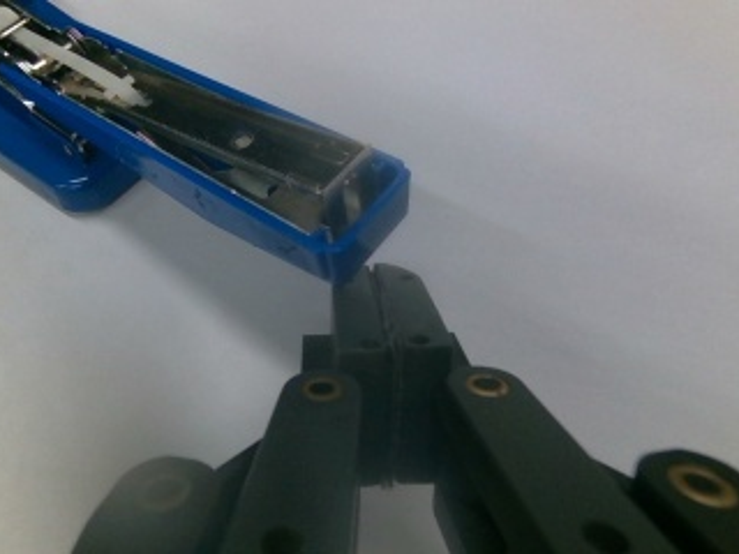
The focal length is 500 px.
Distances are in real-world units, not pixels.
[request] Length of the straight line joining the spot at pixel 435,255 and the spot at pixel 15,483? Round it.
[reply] 0.11 m
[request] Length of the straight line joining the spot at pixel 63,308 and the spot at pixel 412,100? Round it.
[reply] 0.12 m
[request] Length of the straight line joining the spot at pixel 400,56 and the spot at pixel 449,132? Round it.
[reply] 0.04 m
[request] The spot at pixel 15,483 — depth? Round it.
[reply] 0.10 m
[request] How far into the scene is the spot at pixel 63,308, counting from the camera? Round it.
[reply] 0.12 m
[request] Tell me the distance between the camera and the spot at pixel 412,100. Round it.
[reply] 0.17 m
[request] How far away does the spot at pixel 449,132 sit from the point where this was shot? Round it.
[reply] 0.16 m
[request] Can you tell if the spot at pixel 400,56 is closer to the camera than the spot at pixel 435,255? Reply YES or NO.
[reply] NO
